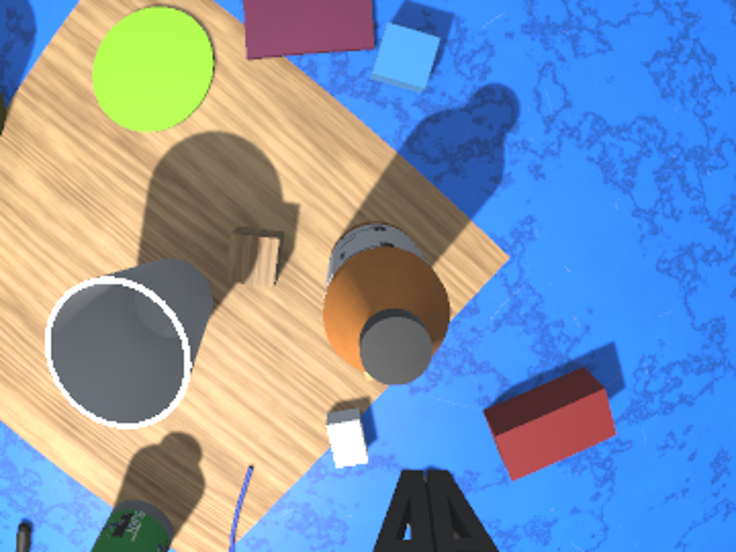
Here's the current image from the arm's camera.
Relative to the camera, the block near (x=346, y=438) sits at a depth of forty-one centimetres.
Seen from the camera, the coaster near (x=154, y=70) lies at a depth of thirty-six centimetres.
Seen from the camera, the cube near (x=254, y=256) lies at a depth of thirty-six centimetres.
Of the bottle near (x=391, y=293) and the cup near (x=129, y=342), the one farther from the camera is the cup.
